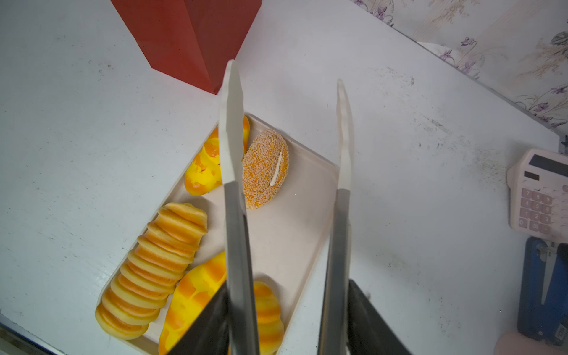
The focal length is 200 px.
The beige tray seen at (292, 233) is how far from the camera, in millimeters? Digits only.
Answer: 297
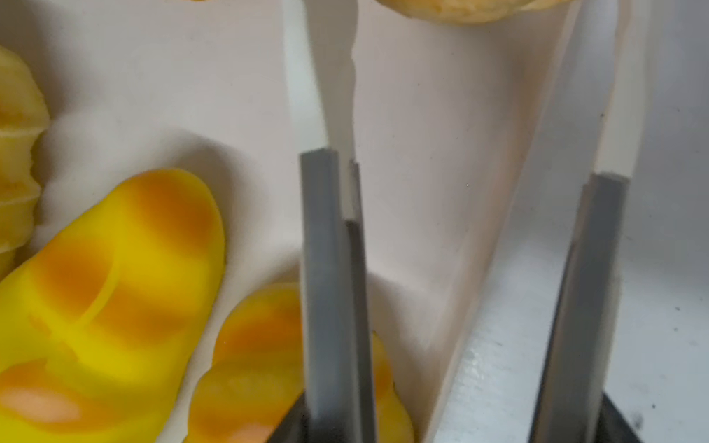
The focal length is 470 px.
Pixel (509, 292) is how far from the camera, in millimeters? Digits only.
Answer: 162
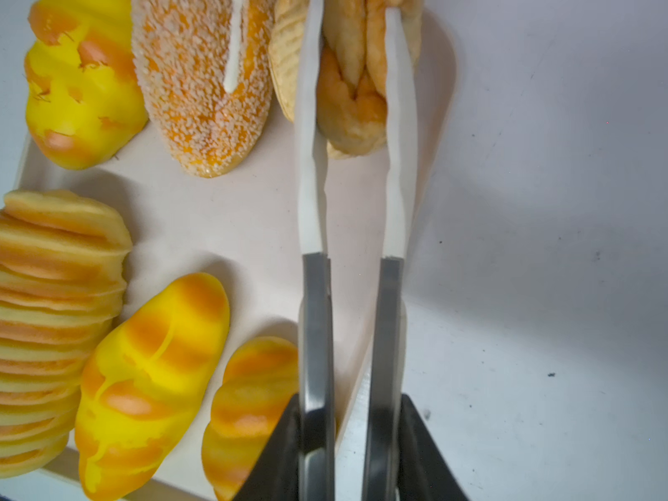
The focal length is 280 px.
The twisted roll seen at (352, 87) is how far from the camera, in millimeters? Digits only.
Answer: 90
